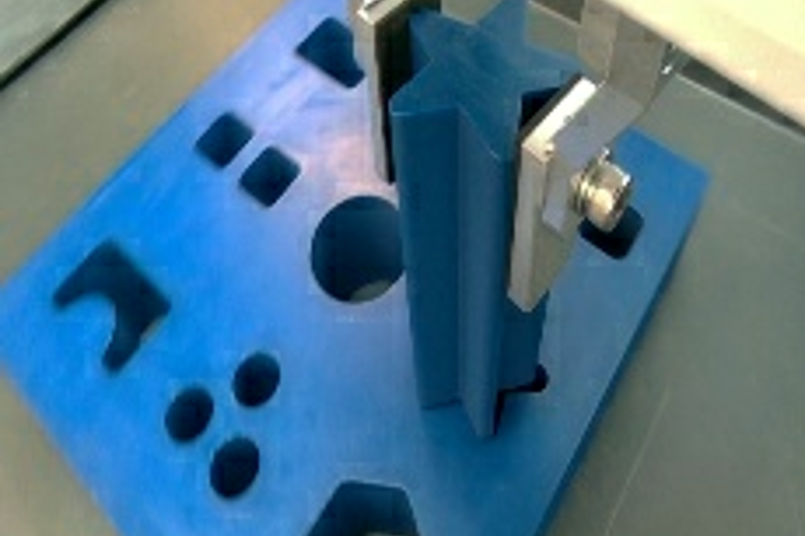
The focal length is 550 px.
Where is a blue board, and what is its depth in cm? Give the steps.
Position in the image: (194, 341)
Edge pixels: (62, 232), (554, 498)
Span in the image = √((554 − 62)² + (498 − 232)²) = 559 px
Real span ≈ 23.3 cm
Distance from the camera = focal length × real span ÷ span in the image = 550 × 23.3 ÷ 559 = 22.9 cm
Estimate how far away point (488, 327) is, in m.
0.144
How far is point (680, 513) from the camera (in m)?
0.230
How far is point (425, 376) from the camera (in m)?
0.175
